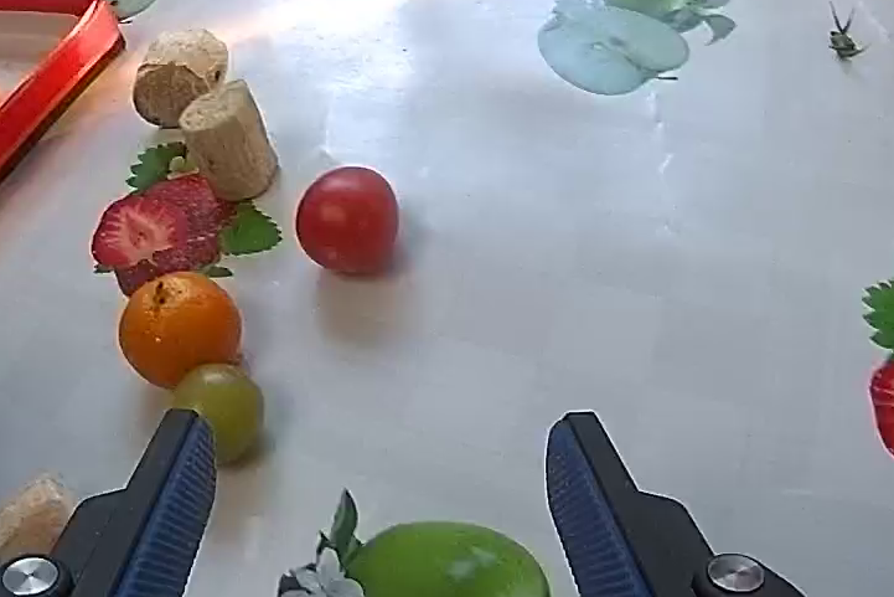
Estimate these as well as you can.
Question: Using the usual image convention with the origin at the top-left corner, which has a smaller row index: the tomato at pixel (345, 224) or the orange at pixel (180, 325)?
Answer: the tomato

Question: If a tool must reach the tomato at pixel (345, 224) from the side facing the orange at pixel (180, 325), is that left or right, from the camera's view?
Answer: left

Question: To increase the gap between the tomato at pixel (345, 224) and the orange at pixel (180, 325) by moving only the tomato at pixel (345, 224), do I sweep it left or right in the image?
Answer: right

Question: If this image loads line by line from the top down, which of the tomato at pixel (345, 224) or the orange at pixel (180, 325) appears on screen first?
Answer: the tomato

